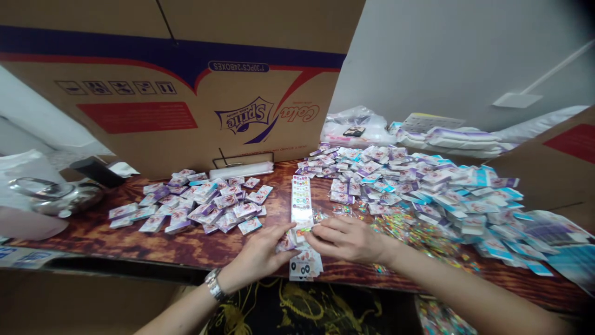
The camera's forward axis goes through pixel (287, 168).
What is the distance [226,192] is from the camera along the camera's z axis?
44.9cm

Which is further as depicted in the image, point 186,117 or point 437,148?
point 437,148

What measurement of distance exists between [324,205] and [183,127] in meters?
0.549

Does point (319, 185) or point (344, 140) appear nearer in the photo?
point (319, 185)

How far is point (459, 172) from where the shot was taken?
492 millimetres

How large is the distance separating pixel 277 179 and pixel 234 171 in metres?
0.178

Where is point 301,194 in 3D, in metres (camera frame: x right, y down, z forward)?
(0.045, 0.116, 0.484)

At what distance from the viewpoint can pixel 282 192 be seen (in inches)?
21.66

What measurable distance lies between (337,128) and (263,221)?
633 millimetres

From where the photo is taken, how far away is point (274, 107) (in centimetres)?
45.6

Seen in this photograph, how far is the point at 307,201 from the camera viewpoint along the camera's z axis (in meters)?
0.464

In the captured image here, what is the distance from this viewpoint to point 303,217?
421mm

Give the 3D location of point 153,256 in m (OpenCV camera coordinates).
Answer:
(-0.345, 0.300, 0.373)

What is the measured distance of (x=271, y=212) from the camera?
1.567ft

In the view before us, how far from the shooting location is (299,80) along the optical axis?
0.412m

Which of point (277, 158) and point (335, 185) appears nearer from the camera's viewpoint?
point (335, 185)

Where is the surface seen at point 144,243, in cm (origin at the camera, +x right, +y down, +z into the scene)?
(-39.0, 27.1, 39.6)

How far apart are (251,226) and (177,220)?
0.218 metres

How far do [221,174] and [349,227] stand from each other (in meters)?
0.494

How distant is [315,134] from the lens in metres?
0.618

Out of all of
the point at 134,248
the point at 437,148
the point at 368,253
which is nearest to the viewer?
the point at 368,253

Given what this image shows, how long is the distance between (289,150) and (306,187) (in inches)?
9.43

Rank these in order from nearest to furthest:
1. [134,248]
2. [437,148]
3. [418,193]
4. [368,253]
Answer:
1. [368,253]
2. [134,248]
3. [418,193]
4. [437,148]
